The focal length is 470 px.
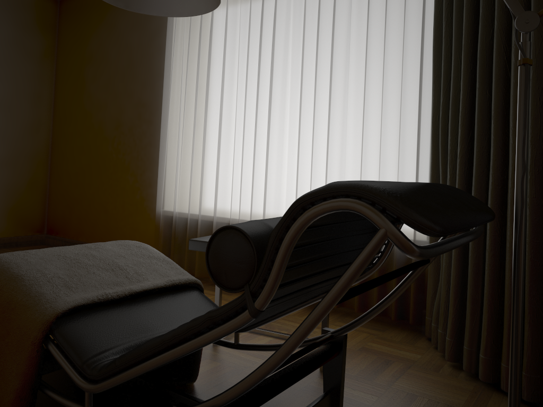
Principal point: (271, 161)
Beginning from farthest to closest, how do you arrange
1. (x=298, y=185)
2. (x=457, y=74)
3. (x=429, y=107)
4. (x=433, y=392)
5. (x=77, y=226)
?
1. (x=77, y=226)
2. (x=298, y=185)
3. (x=429, y=107)
4. (x=457, y=74)
5. (x=433, y=392)

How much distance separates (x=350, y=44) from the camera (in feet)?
9.15

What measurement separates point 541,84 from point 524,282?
74 centimetres

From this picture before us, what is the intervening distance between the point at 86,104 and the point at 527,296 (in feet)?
12.9

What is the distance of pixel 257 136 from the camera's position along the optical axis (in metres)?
3.12

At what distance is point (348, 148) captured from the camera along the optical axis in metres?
2.78

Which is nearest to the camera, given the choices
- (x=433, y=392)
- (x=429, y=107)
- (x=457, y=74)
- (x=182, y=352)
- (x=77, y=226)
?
(x=182, y=352)

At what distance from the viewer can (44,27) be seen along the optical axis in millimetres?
4638

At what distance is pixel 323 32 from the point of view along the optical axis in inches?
114

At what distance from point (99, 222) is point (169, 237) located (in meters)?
0.97

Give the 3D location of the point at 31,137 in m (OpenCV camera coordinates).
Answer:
(-2.33, -0.23, 4.55)

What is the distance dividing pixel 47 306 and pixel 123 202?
2.85 metres

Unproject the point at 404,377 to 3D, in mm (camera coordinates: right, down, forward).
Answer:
(542, 880, 1910)

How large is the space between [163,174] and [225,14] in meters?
1.30

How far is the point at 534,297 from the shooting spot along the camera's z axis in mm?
1698

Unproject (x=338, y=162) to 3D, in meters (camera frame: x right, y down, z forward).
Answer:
(0.40, 0.01, 2.79)

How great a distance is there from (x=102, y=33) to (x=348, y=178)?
284 cm

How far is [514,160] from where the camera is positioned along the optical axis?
179 cm

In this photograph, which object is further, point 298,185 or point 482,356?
point 298,185

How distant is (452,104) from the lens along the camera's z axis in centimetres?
218

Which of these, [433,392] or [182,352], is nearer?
[182,352]

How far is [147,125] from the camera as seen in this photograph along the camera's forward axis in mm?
3905

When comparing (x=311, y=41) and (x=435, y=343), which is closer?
(x=435, y=343)
